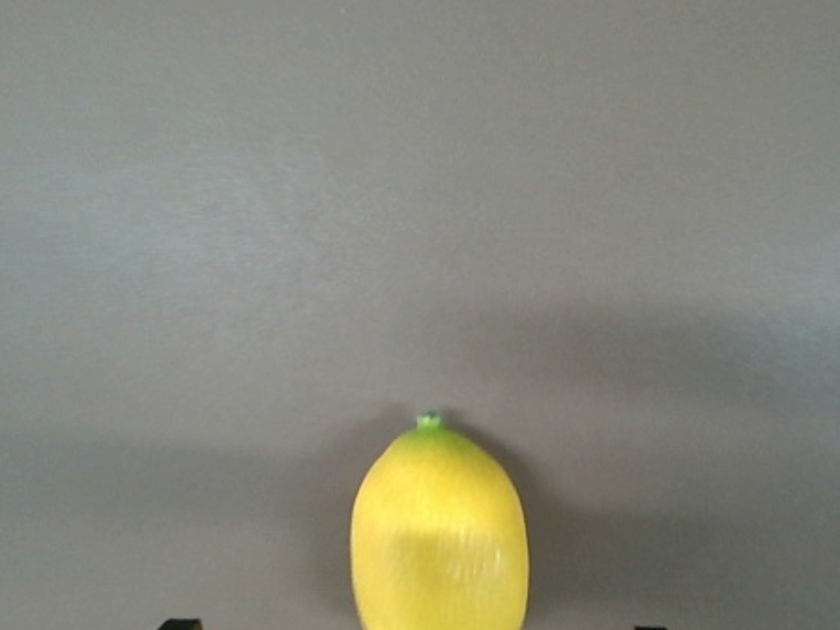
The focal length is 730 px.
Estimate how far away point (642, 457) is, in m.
0.285
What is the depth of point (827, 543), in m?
0.290
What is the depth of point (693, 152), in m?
0.270
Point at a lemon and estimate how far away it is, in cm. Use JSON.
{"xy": [438, 548], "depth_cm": 23.3}
